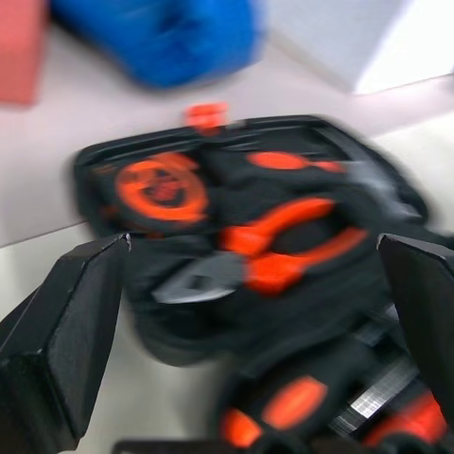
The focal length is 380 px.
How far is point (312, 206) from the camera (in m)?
0.228
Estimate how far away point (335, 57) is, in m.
0.453
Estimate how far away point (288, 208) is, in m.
0.219
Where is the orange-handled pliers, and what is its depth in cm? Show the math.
Pixel: (245, 260)
Edges: (244, 225), (274, 295)
Span in pixels = √((274 − 244)² + (295 − 225)²) = 76 px
Actual span ≈ 4.1 cm
Depth = focal length × actual span ÷ span in pixels = 380 × 4.1 ÷ 76 = 20.5 cm
